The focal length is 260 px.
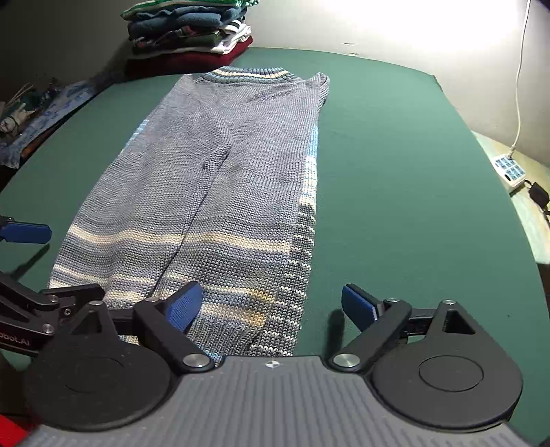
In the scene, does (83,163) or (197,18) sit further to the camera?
(197,18)

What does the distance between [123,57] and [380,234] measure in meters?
0.92

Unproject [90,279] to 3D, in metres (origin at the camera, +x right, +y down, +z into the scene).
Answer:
(-0.135, 0.041, 0.150)

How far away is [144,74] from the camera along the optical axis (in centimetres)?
45.1

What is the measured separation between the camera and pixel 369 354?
60 mm

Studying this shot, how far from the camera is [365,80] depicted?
42.7 cm

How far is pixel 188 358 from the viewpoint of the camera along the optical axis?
0.06m

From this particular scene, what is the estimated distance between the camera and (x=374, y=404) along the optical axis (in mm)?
40

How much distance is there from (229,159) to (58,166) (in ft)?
0.91

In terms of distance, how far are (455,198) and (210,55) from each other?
1.603 ft

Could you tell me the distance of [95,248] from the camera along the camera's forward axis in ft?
0.55

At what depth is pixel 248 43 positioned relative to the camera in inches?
20.65

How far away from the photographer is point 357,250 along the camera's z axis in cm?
19.2

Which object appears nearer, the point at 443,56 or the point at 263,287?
the point at 263,287

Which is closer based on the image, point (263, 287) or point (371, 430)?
point (371, 430)

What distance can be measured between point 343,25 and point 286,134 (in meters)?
0.51

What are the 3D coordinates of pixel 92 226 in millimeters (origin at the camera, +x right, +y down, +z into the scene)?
(-156, 3, 180)
